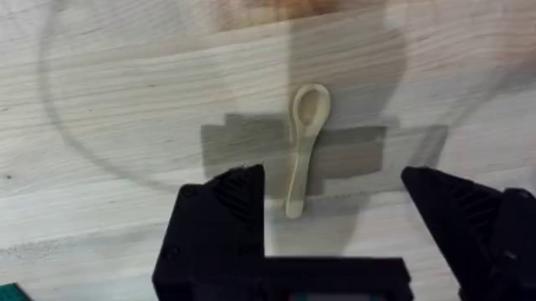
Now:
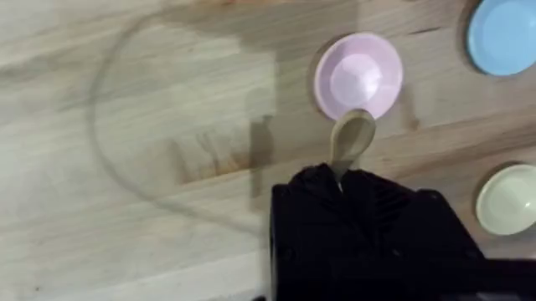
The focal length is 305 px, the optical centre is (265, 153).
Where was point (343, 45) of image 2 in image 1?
out of view
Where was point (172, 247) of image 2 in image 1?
[198, 135]
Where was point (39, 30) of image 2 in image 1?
out of view
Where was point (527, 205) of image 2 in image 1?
out of view
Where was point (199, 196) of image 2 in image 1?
[244, 56]
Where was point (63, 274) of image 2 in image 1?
[42, 162]
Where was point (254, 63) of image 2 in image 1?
out of view
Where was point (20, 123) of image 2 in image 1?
out of view
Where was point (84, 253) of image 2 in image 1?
[70, 133]
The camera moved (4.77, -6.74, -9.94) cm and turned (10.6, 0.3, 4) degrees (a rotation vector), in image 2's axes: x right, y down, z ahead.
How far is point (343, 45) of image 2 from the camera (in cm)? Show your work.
In image 1: out of view, so can't triangulate
Depth ≈ 26.2 cm
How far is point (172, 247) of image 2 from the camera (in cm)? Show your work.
In image 1: (198, 135)
Lens distortion: small
Without the rotation = (198, 135) rotated by (-10.6, -0.3, -4) degrees = (197, 196)
Shift in y = 196 - 247 = -51 px
Pixels from centre = 196 - 153 = 43 px
Depth = (focal length × move down - pixels from centre × move ahead) / shift = (305 × (-6.74) - 43 × (-9.94)) / (-51) = (-2055.7 - (-427.42)) / (-51) = -1628.28 / (-51) = 31.9 cm
